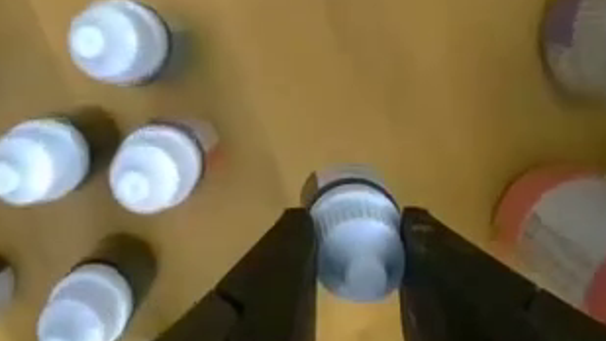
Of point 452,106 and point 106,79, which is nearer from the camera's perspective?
point 106,79

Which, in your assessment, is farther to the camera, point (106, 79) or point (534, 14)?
point (534, 14)

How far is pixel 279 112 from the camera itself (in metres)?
0.169

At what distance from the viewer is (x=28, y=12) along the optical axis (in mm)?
164

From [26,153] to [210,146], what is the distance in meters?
0.047

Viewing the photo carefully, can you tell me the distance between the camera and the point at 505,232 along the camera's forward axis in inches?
6.41

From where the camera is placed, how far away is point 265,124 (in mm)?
170

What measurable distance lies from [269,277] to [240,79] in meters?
0.098

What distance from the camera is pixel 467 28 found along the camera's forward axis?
16.5 centimetres

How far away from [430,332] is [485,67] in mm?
101

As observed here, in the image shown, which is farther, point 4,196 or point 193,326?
point 4,196

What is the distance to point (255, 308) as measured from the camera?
70 millimetres

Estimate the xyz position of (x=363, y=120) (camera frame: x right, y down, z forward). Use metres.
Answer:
(0.016, -0.014, 0.170)

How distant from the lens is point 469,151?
0.171m

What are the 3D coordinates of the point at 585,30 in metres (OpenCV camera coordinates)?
(0.062, -0.031, 0.137)

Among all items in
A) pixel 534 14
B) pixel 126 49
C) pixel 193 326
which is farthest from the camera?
pixel 534 14

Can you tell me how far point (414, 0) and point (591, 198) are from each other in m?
0.065

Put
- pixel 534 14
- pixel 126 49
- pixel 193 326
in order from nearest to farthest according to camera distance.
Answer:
pixel 193 326
pixel 126 49
pixel 534 14

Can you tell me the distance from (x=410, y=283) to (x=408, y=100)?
0.278 ft

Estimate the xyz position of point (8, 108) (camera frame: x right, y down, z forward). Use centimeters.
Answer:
(-7.9, -1.7, 16.9)

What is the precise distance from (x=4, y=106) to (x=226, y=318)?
12.8 cm

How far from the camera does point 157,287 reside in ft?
0.585

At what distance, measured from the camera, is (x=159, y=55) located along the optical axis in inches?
5.35
